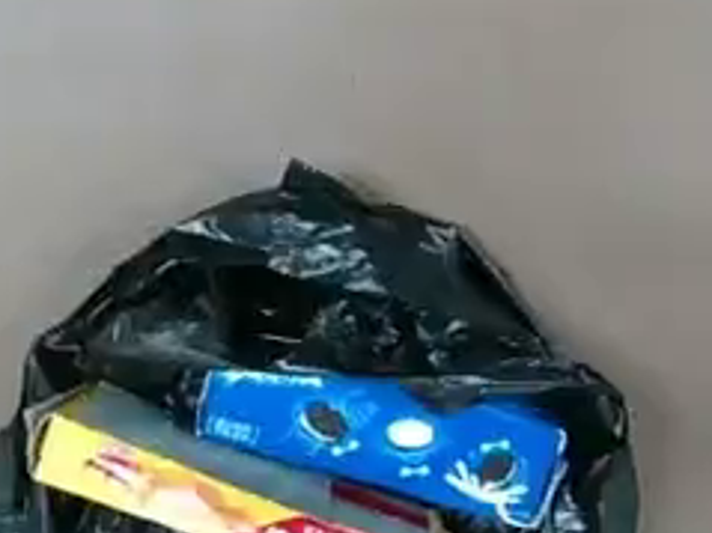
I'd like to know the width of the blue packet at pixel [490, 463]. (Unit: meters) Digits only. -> 0.052
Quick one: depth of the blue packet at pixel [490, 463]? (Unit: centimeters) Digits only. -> 56.4
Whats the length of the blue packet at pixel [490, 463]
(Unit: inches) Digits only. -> 6.9
